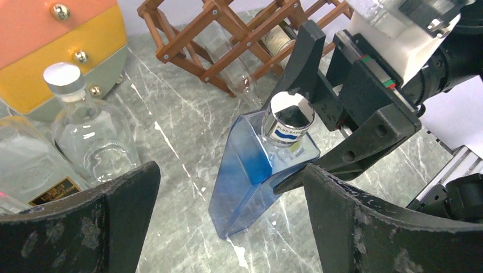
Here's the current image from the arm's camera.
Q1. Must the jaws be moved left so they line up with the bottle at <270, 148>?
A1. No

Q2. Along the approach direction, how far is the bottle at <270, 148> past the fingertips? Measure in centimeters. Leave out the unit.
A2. 3

